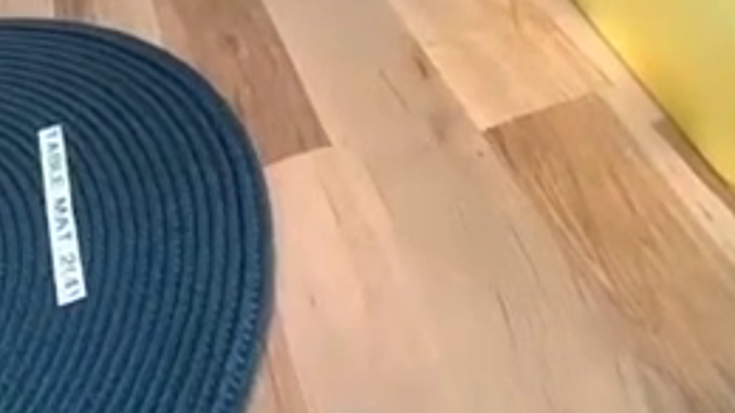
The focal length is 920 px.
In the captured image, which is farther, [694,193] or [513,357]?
[694,193]

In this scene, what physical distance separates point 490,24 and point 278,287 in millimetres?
134

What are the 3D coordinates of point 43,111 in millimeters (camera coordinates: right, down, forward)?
(-124, -37, 358)

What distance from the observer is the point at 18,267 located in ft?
0.967

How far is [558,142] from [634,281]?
5.9cm

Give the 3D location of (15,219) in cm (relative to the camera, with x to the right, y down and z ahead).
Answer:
(-11.9, 0.4, 31.3)

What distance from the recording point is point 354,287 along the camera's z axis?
10.56 inches

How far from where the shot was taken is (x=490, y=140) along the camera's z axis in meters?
0.306

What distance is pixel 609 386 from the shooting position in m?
0.233

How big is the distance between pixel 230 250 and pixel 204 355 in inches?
1.56

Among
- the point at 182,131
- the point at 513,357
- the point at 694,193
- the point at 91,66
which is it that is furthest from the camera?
the point at 91,66

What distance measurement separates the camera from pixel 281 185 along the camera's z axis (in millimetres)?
305

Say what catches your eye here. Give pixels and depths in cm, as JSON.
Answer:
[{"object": "small white tag", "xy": [60, 219], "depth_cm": 30.9}]

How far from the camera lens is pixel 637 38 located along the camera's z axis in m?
0.305

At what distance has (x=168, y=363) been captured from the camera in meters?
0.256

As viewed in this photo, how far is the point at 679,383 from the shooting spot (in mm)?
231

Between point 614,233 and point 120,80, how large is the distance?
194mm

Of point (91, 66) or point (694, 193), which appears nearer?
point (694, 193)
